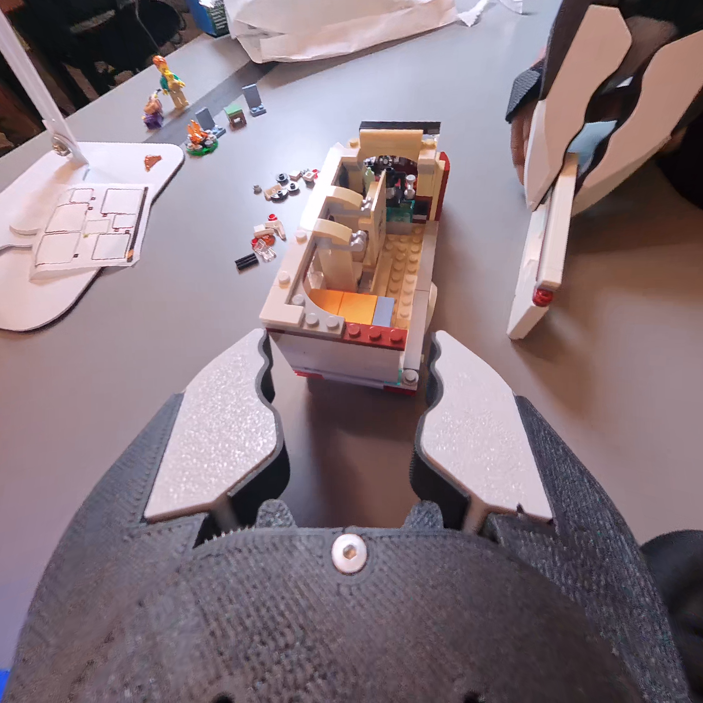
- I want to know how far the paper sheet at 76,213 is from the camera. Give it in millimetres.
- About 251 millimetres from the camera.
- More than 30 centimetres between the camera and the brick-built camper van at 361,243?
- No
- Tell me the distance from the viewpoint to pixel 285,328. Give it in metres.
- About 0.116 metres.
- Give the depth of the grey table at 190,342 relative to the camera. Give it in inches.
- Looks like 7.6 inches.
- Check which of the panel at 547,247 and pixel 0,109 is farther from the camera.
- Pixel 0,109 lies farther out.
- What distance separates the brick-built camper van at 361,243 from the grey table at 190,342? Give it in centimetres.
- Roughly 13.1 centimetres.
